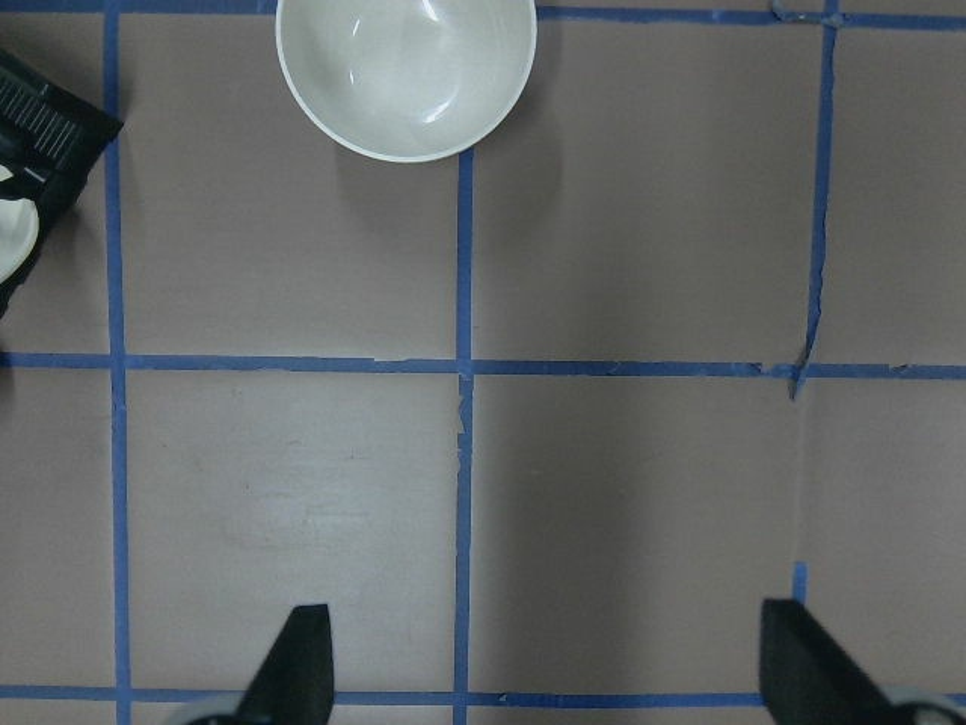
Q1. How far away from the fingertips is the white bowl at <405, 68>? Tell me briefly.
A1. Measured from the fingertips, the white bowl at <405, 68> is 403 millimetres away.

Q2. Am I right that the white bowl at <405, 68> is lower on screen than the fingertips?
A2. No.

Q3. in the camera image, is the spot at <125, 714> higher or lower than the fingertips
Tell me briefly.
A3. In the camera image, the spot at <125, 714> appears lower than the fingertips.

